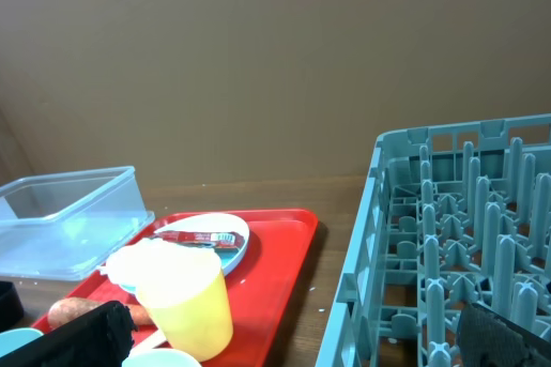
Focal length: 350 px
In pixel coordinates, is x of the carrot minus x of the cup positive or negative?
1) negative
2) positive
1

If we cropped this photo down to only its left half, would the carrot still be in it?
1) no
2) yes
2

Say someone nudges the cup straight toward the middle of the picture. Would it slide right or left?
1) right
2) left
1

